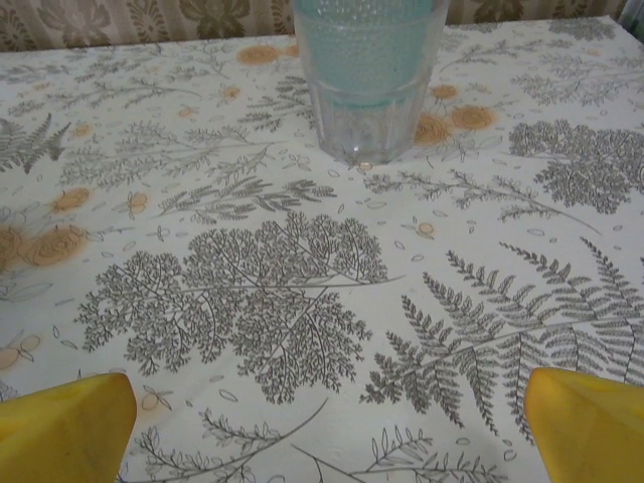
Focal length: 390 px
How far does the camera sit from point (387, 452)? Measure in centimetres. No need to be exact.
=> Point (387, 452) lies at roughly 15 centimeters from the camera.
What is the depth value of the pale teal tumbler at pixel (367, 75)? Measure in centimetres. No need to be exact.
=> The distance from the camera to the pale teal tumbler at pixel (367, 75) is 20 centimeters.
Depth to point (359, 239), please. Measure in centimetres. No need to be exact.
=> The camera sees point (359, 239) at a depth of 22 centimeters.
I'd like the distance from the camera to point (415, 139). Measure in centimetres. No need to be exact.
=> The image puts point (415, 139) at a depth of 27 centimeters.
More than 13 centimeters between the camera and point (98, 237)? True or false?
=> True
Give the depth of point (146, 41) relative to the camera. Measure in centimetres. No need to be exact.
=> The scene depth at point (146, 41) is 41 centimeters.
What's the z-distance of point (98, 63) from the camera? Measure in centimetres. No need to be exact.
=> The depth of point (98, 63) is 37 centimeters.
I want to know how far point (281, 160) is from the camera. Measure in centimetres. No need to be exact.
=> Measured from the camera, point (281, 160) is 26 centimeters away.
